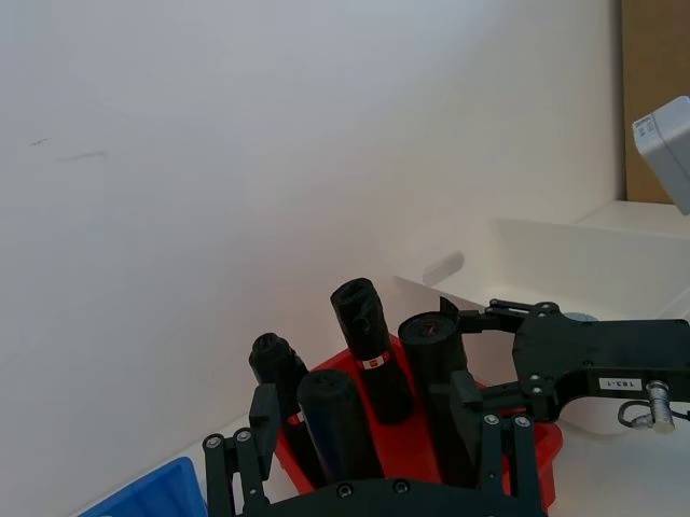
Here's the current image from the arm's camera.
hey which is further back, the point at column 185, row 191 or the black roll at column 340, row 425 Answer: Looks like the point at column 185, row 191.
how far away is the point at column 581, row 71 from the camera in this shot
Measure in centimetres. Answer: About 74.6 centimetres.
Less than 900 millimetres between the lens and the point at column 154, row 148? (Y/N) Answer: Y
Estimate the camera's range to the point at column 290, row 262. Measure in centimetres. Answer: Estimated at 53.3 centimetres.
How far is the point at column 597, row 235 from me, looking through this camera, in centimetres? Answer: The camera is 48.4 centimetres from the point at column 597, row 235.
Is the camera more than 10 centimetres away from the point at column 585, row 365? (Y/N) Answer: Y
